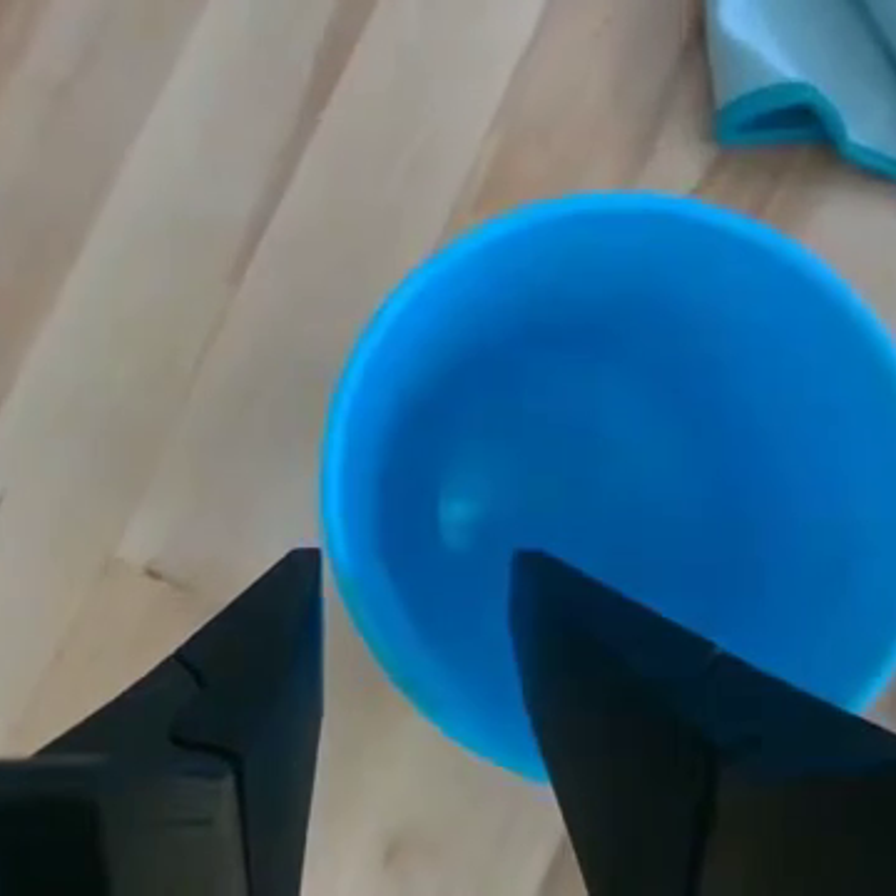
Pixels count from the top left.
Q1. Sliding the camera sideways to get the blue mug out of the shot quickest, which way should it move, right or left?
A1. Left.

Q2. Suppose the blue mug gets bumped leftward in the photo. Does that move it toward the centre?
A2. Yes.

